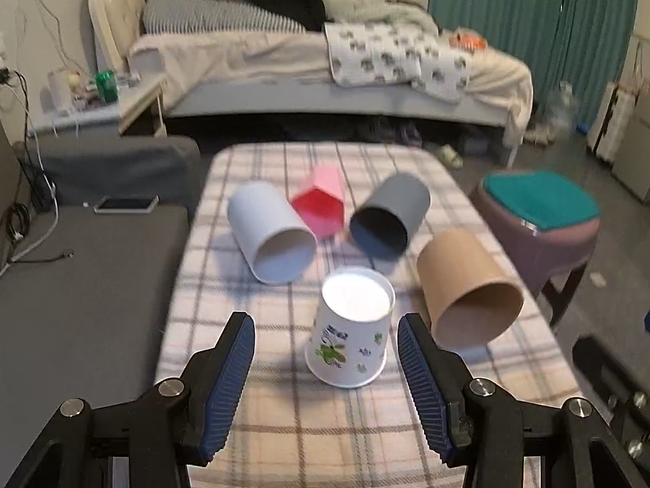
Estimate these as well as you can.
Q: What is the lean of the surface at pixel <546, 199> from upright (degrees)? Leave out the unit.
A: 88
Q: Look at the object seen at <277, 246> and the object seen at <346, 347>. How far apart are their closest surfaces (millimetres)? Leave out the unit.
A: 79
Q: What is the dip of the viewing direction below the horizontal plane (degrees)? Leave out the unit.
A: 41
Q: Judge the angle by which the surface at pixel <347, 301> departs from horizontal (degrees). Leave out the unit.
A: 4
